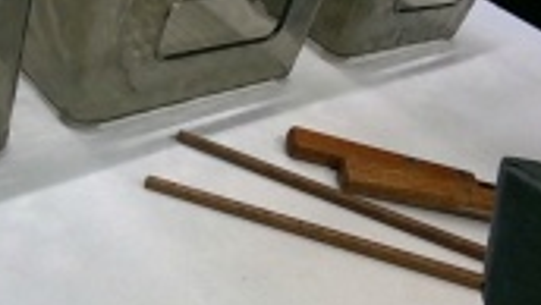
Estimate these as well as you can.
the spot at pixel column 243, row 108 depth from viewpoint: 35 centimeters
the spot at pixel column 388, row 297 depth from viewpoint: 28 centimeters
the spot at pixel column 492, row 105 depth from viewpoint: 46 centimeters
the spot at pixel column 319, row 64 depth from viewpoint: 42 centimeters
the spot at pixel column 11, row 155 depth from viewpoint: 26 centimeters
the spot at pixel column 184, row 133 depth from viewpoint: 31 centimeters
